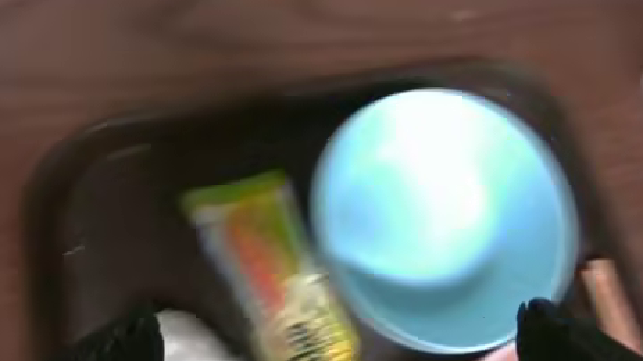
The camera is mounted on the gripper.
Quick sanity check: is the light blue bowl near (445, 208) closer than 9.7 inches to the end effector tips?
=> yes
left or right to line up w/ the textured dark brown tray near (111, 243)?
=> left
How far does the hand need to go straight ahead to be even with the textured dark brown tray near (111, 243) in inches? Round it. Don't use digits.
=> four inches
